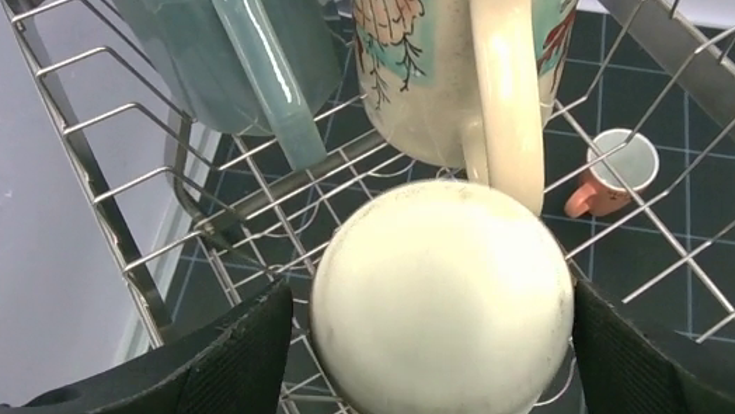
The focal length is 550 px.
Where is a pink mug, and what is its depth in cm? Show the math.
Position in the image: (602, 195)
Edge pixels: (588, 168), (641, 190)
Apparent span = sqrt((641 - 588)^2 + (190 - 168)^2) = 57 px
Actual span ≈ 5.5 cm
Distance from the camera = focal length * actual span / apparent span = 550 * 5.5 / 57 = 53.1 cm
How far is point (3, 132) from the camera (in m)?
0.401
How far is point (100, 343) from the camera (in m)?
0.533
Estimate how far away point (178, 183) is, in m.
0.462
